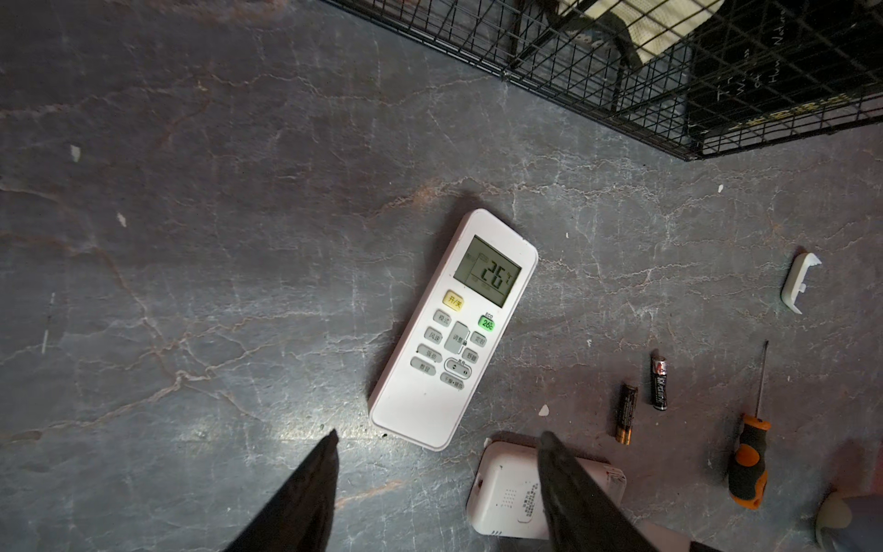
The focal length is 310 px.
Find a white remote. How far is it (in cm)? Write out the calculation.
Position in the image: (446, 347)
Opposite edges: (401, 436), (506, 226)
Apparent span = sqrt((506 - 401)**2 + (436 - 226)**2) = 235 px
Actual span ~ 12.8 cm
Depth = focal length * actual span / apparent span = 310 * 12.8 / 235 = 16.9 cm
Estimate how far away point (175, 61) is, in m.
0.140
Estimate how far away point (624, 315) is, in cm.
24.7
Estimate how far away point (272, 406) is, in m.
0.166
